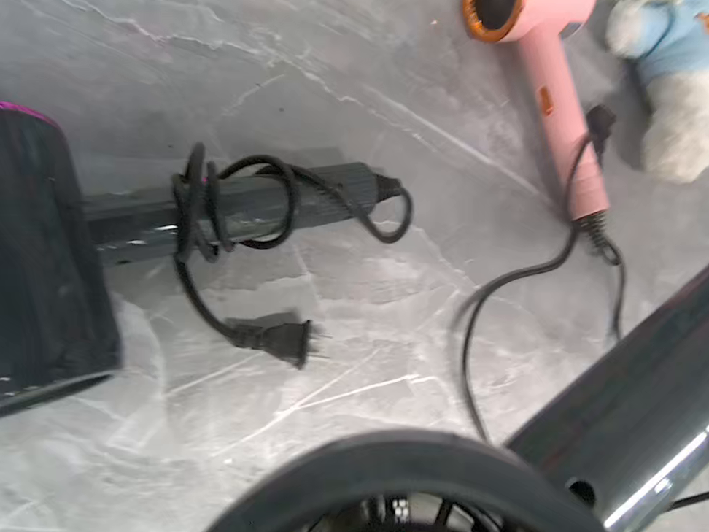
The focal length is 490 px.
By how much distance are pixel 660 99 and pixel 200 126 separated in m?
0.453

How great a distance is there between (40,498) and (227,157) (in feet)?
0.643

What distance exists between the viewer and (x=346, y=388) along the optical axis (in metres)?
0.312

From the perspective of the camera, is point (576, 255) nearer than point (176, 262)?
No

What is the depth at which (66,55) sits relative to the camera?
0.308 metres

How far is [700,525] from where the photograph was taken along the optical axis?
15.71 inches

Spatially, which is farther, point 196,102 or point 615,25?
point 615,25

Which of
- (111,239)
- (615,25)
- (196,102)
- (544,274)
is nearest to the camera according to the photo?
(111,239)

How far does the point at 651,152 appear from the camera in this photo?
18.20 inches

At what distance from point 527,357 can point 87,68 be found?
0.343 m

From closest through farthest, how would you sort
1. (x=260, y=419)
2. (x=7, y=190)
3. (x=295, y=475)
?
(x=295, y=475) → (x=7, y=190) → (x=260, y=419)

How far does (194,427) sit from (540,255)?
29.7 cm

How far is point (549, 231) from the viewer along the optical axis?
424mm

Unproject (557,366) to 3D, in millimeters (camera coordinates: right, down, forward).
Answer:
(169, 79, 384)

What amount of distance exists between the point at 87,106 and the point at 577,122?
1.193ft

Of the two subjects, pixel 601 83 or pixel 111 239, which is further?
pixel 601 83

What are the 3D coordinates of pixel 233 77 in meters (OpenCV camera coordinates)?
(-0.077, -0.116, 0.344)

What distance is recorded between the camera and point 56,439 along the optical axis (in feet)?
0.830

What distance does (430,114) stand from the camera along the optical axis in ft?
1.331

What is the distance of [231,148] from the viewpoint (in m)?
0.329

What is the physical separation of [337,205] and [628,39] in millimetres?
407

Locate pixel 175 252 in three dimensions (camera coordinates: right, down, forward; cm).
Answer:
(-9.0, -0.6, 26.6)

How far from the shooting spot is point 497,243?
1.298 feet
